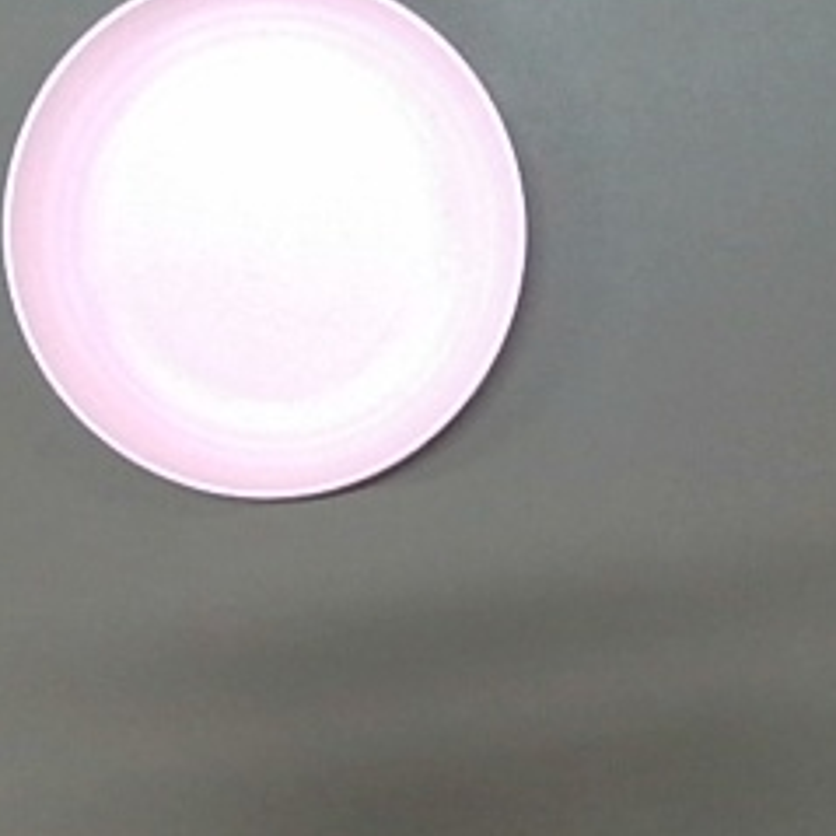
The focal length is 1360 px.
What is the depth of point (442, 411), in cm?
51.0
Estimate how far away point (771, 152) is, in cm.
51.1
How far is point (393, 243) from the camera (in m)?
0.52
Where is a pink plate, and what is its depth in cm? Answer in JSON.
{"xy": [267, 232], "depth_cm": 51.9}
